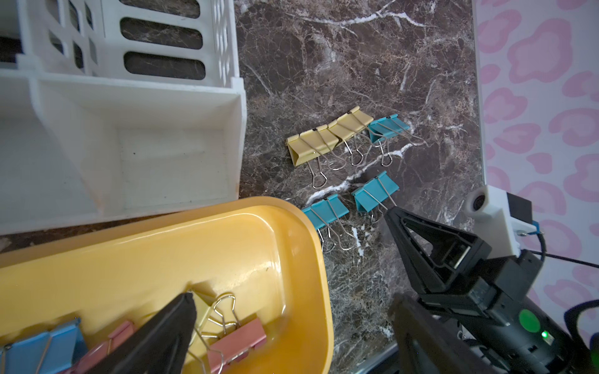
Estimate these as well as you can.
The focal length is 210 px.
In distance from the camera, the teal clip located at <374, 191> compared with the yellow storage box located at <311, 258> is farther.
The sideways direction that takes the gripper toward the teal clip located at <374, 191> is right.
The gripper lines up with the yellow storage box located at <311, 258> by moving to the right.
